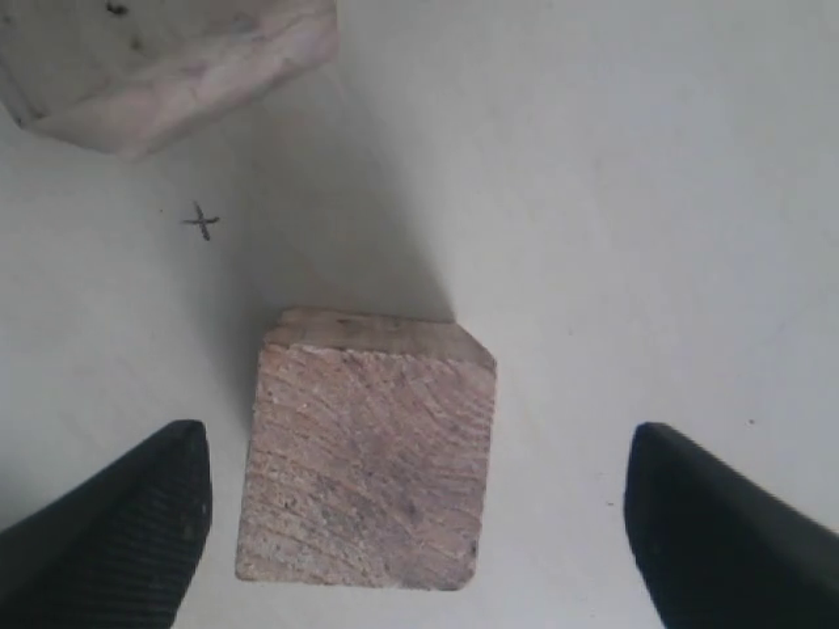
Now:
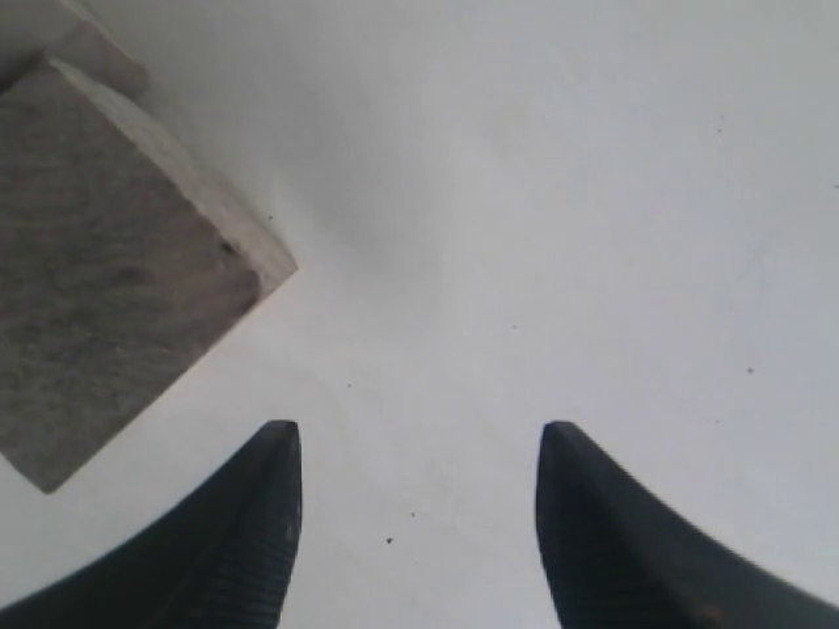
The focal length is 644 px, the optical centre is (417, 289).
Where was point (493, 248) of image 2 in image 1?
[570, 260]
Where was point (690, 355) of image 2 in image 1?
[705, 394]
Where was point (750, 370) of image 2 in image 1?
[751, 420]
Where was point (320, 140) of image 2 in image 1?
[454, 132]
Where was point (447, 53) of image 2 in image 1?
[578, 88]
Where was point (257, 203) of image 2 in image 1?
[387, 170]
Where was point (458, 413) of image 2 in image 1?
[502, 391]
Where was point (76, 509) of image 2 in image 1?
[162, 386]
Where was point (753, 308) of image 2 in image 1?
[767, 369]
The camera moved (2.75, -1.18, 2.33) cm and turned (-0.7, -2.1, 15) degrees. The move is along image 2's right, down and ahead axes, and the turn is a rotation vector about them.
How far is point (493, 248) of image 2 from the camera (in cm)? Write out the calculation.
In image 1: (570, 260)
Lens distortion: small
Corrected for the turn = (570, 260) rotated by (0.7, 2.1, -15) degrees = (581, 210)
Disparity in x = 581 - 493 = 88 px
Pixels from centre = 581 - 417 = 164 px
Depth = (focal length · move right - pixels from centre · move ahead) / disparity = (644 · 2.75 - 164 · 2.33) / 88 = (1771 - 382.12) / 88 = 1388.88 / 88 = 15.8 cm
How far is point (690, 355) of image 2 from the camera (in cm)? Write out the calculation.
In image 1: (705, 394)
Lens distortion: small
Corrected for the turn = (705, 394) rotated by (0.7, 2.1, -15) degrees = (750, 305)
Disparity in x = 750 - 690 = 60 px
Pixels from centre = 750 - 417 = 333 px
Depth = (focal length · move right - pixels from centre · move ahead) / disparity = (644 · 2.75 - 333 · 2.33) / 60 = (1771 - 775.89) / 60 = 995.11 / 60 = 16.6 cm
